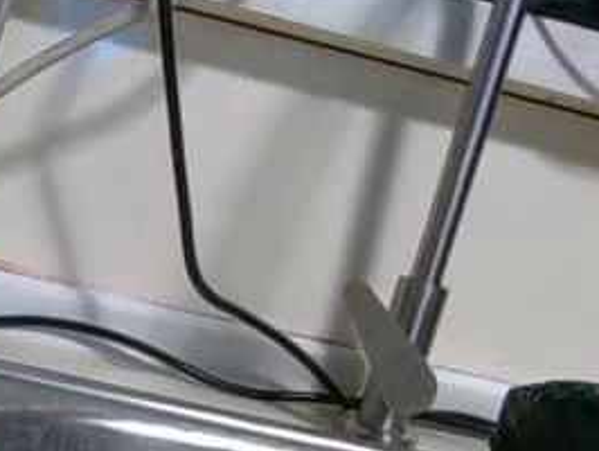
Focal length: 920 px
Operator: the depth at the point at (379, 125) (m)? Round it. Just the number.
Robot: 0.54
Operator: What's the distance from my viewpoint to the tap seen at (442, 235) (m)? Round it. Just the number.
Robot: 0.48
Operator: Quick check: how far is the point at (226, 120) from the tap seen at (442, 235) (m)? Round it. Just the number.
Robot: 0.14
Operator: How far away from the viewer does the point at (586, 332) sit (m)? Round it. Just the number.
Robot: 0.58
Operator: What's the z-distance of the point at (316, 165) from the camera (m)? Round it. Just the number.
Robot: 0.53
